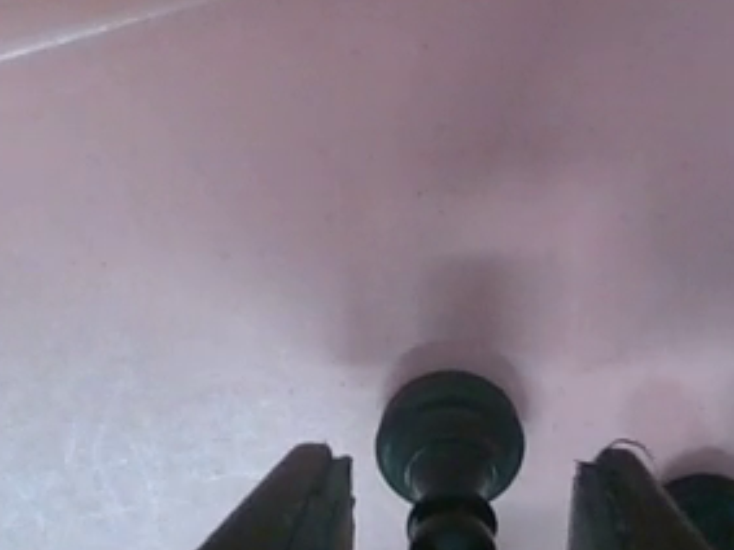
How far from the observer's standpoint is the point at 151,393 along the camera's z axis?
115mm

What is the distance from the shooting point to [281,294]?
10.8cm

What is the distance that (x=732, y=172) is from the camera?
98 mm

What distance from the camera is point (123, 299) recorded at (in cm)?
11.0

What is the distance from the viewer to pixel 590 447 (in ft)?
0.37

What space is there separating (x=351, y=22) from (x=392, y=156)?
1.4 centimetres

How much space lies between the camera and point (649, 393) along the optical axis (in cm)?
11.0

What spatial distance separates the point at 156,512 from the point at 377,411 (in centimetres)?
2.9

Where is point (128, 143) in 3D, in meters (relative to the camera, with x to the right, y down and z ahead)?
(-0.023, -0.013, 0.101)

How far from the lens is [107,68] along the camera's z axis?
98 mm

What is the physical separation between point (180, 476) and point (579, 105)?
0.06 m

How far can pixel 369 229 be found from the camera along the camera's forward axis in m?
0.10

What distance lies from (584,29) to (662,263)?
0.086ft

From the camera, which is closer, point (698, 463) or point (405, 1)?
point (405, 1)

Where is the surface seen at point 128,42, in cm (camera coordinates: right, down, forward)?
(-2.2, -2.2, 9.6)

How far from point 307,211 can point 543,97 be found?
0.03 meters

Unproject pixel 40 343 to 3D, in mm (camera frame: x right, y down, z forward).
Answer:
(-34, 7, 113)

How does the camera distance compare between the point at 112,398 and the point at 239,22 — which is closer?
the point at 239,22

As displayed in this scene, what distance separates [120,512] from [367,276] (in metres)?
0.04

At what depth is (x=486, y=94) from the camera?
97 mm

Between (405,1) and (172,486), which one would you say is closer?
(405,1)
